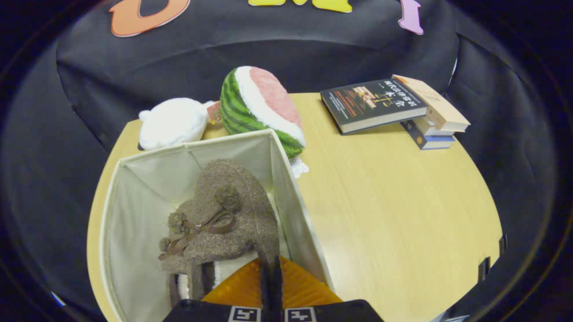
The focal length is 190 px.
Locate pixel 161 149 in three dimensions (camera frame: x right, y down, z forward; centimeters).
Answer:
(-14.5, -1.9, 18.2)

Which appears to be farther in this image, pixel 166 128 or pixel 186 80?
pixel 186 80

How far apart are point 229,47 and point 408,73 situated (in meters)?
0.792

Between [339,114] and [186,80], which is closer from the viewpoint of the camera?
[339,114]

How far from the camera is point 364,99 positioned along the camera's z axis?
0.448 meters

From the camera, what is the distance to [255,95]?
1.006 ft

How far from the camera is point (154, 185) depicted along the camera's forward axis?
0.217 metres

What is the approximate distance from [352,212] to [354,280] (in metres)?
0.136

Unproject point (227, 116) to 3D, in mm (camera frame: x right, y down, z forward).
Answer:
(-107, -96, 327)

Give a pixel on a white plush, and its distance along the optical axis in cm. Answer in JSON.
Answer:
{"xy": [172, 121], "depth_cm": 31.2}

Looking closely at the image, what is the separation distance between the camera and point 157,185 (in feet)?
0.722

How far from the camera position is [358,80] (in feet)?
2.206

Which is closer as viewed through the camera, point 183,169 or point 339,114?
point 183,169

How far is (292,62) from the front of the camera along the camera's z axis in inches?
22.55

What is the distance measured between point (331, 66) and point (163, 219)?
733 mm

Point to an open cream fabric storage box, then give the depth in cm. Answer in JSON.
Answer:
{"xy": [134, 213], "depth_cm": 17.0}

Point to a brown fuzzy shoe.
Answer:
[236, 207]

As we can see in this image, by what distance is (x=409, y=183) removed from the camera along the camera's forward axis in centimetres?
35.1

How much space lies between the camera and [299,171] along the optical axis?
1.194ft

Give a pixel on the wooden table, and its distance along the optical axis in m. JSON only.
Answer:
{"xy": [395, 213], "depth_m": 0.300}

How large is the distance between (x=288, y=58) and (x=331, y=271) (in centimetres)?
68.8

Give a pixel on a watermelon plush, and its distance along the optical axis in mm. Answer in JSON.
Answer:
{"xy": [262, 109], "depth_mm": 300}
